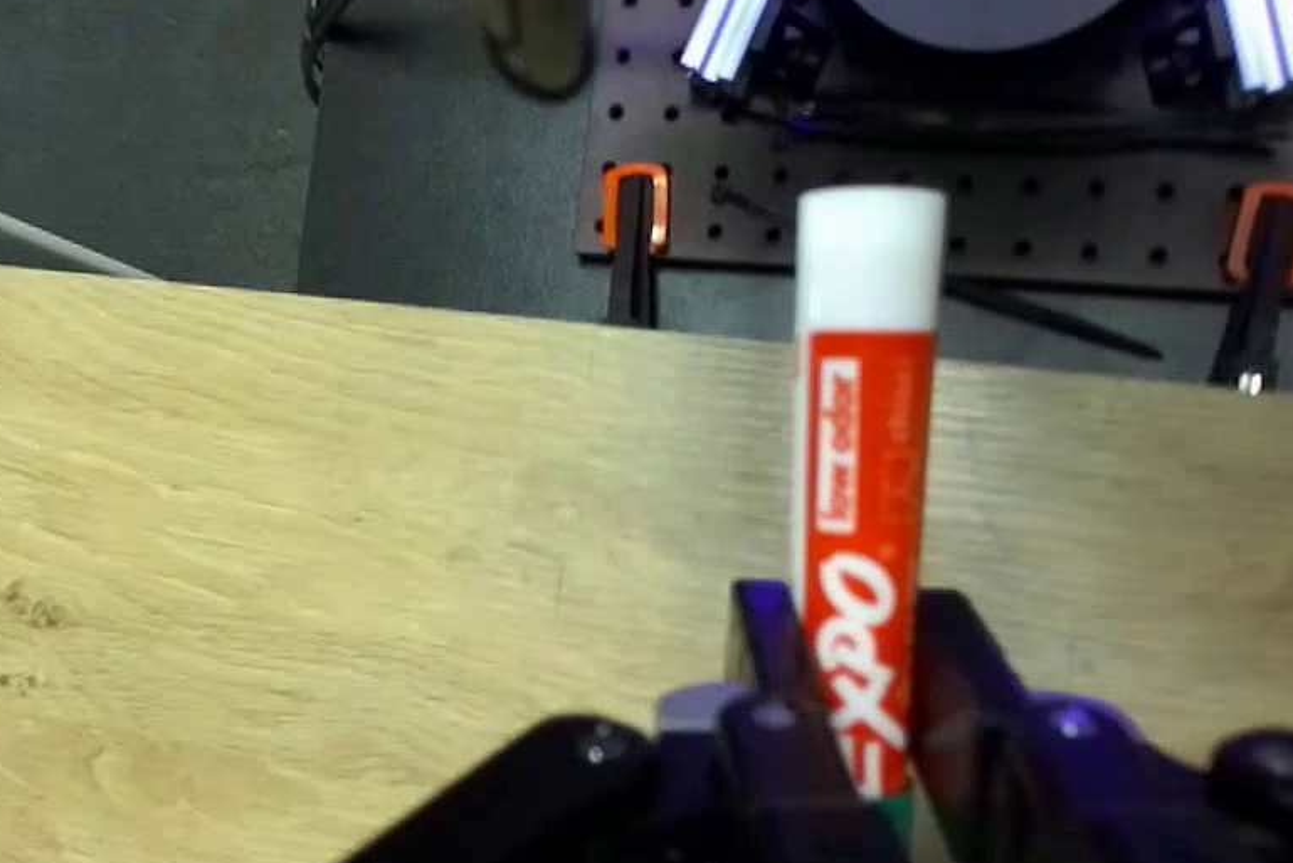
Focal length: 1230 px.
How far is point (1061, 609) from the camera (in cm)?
34.1
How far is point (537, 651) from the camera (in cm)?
37.6
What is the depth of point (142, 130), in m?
1.253
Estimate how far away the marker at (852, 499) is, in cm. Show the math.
Actual size ≈ 1.6 cm
Opposite edges: (803, 497), (924, 503)
Apparent size = √((924 - 803)² + (503 - 497)²) = 121 px
Depth = focal length · actual size / apparent size = 1230 · 1.6 / 121 = 16.3 cm
